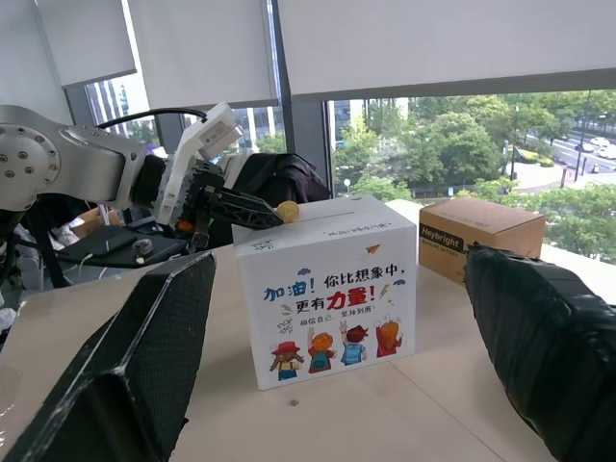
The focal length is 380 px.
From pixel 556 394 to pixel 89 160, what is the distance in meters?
0.314

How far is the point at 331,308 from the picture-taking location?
32.5 centimetres

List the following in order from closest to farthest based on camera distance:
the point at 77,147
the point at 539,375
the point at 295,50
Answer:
the point at 539,375, the point at 77,147, the point at 295,50

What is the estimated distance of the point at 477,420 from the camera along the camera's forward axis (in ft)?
0.962

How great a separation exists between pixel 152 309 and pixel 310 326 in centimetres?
27.0

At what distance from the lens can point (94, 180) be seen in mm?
295

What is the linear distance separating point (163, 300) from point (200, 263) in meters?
0.025

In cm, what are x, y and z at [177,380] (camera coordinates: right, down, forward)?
(-2.4, 2.8, 7.3)

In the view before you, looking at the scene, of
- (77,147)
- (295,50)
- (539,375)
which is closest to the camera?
(539,375)

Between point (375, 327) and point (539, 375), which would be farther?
point (375, 327)

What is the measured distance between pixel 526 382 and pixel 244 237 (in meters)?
0.275

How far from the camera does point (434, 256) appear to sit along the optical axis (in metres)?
0.521

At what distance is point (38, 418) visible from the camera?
54 millimetres

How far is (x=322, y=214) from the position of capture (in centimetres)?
36.4

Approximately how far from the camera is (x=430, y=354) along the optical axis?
36.4 centimetres

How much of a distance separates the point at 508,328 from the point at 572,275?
0.016 meters

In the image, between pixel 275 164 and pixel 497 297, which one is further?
pixel 275 164

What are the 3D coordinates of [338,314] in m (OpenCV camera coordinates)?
(0.029, 0.070, 0.329)

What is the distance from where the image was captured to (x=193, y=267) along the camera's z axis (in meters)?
0.088

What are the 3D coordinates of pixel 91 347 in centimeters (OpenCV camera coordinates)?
(-3.5, 1.9, 6.2)

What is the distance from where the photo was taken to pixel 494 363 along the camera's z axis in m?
0.084

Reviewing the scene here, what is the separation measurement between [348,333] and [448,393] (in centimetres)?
9.5
